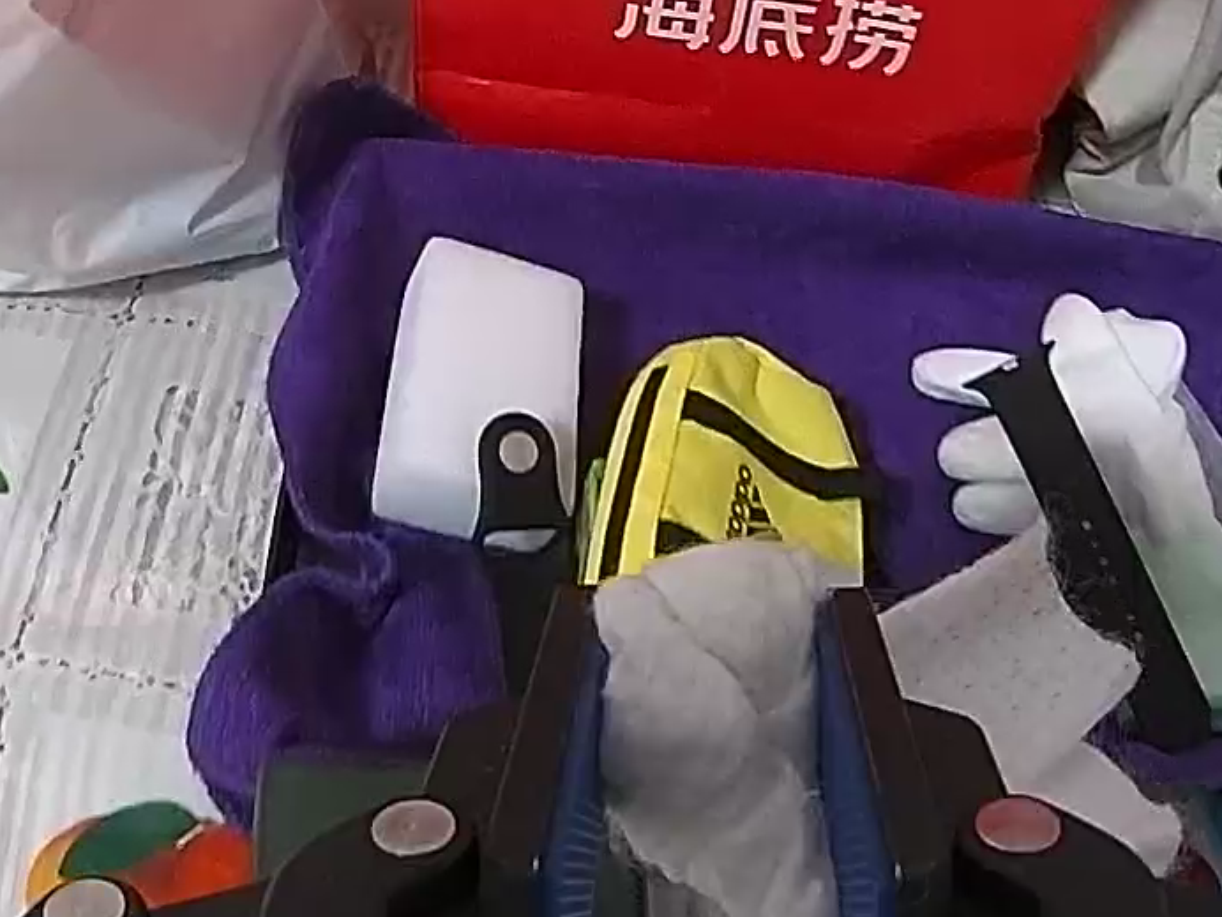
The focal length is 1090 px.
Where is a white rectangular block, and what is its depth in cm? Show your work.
Position in the image: (477, 391)
Edges: (387, 378), (577, 409)
Span in pixels = sqrt((577 - 387)^2 + (409 - 378)^2) = 193 px
Physical span: about 5.2 cm
Distance = focal length * physical span / span in pixels = 1090 * 5.2 / 193 = 29.4 cm
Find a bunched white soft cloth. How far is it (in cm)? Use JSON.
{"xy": [726, 707], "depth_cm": 11.1}
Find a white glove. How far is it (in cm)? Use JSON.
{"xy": [1099, 391], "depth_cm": 32.7}
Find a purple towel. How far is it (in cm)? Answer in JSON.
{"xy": [816, 267], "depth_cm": 38.1}
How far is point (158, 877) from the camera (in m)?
0.223
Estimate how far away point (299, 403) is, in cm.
27.9
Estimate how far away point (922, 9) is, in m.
0.333
